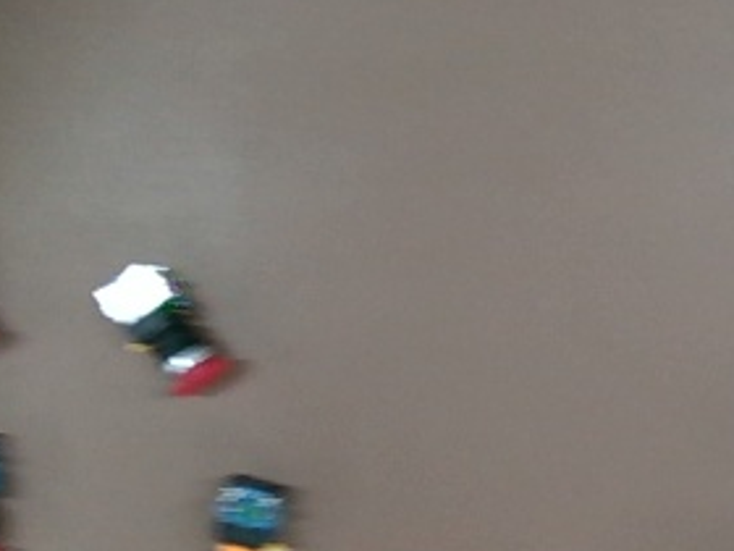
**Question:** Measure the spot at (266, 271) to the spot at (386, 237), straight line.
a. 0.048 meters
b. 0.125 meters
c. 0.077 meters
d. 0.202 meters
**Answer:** c

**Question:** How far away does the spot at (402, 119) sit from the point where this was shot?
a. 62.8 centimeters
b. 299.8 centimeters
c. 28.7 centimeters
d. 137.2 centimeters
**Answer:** a

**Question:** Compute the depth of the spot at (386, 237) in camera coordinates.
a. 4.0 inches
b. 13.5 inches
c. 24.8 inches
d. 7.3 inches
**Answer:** c

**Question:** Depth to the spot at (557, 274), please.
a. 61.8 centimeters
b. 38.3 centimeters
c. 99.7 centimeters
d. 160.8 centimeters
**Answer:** a

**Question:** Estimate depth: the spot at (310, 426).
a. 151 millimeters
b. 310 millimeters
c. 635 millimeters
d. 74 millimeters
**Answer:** c

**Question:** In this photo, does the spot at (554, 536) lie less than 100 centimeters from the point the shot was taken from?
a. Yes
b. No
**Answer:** a

